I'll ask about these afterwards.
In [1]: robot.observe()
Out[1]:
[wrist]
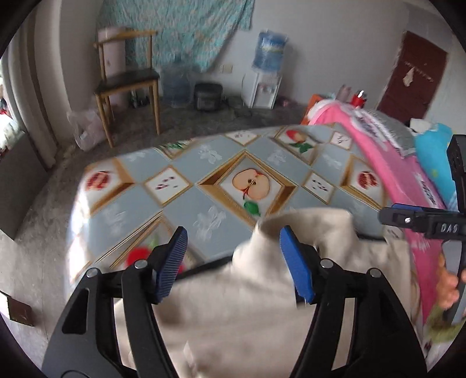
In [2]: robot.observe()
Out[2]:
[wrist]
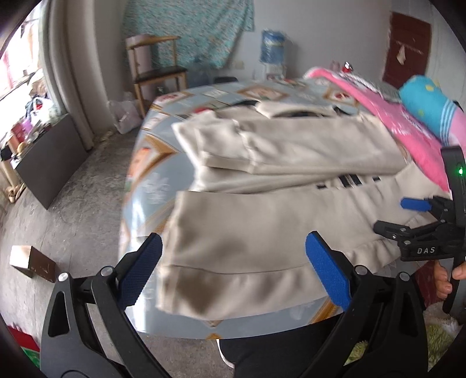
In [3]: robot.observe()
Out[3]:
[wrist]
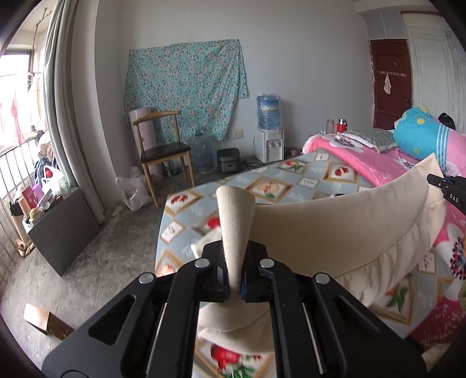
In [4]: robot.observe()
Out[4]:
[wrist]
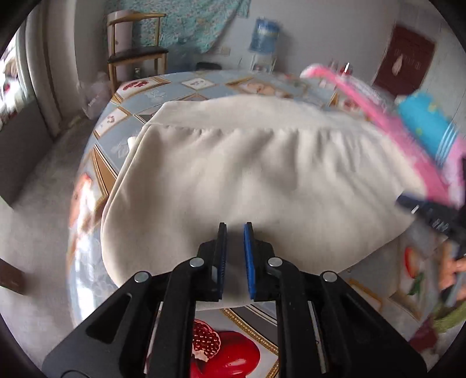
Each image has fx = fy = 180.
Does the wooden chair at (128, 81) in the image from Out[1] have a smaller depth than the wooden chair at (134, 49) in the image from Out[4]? yep
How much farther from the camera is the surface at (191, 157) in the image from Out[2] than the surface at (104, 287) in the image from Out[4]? 16.8 cm
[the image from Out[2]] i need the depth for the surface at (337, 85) about 56.7 cm
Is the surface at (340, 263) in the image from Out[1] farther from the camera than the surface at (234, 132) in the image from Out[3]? nope
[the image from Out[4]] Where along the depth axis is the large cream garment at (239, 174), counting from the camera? about 15.3 cm
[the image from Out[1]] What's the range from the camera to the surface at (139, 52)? about 105.2 cm
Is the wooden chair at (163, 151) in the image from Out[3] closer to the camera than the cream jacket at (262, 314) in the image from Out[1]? nope
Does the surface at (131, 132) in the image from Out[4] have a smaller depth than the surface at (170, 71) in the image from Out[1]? yep
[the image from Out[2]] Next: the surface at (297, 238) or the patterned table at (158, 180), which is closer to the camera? the surface at (297, 238)
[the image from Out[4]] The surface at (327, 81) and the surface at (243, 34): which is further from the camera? the surface at (243, 34)
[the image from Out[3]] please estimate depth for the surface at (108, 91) about 116.6 cm
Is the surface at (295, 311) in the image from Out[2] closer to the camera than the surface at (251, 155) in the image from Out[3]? yep
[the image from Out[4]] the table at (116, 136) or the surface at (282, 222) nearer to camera the surface at (282, 222)
